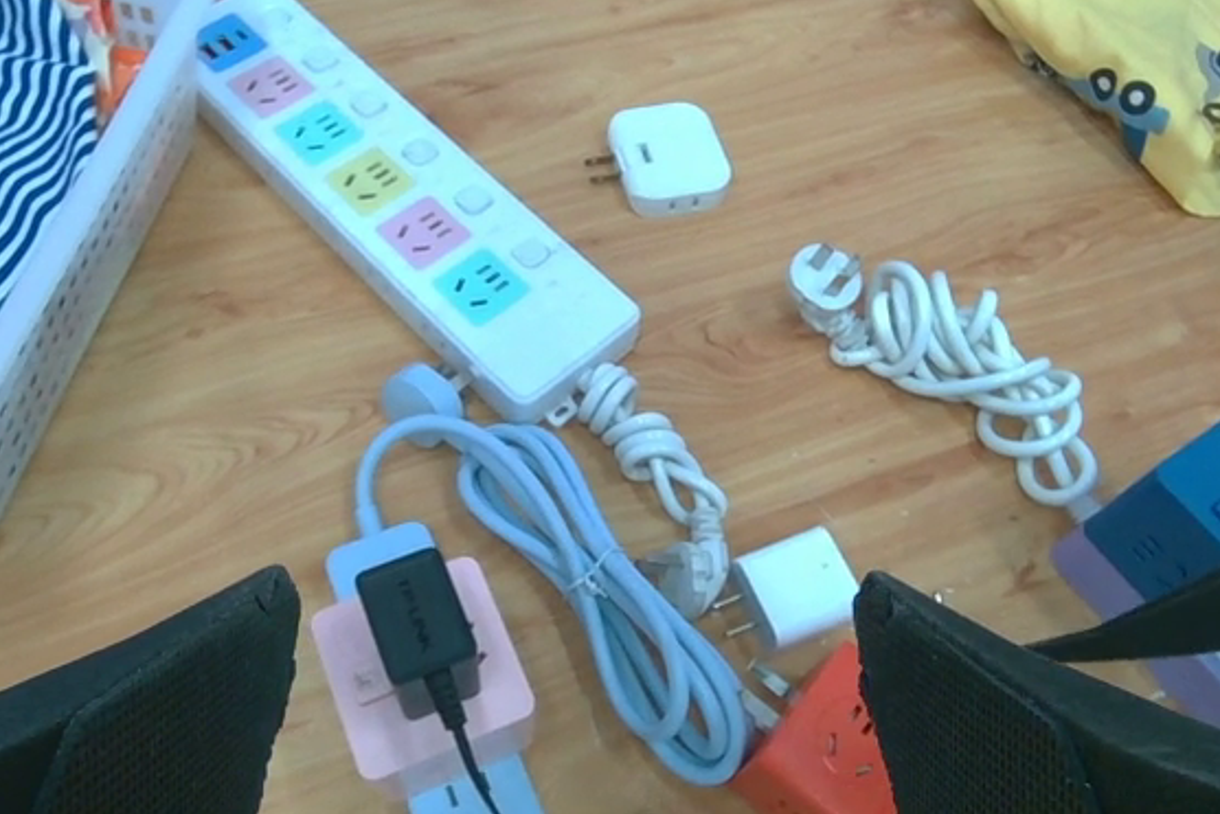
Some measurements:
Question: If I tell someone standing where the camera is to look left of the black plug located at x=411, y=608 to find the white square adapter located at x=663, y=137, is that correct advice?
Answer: no

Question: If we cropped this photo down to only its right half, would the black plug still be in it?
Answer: no

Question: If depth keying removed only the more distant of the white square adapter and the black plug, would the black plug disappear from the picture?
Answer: no

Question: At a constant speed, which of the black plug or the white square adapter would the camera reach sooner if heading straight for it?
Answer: the black plug

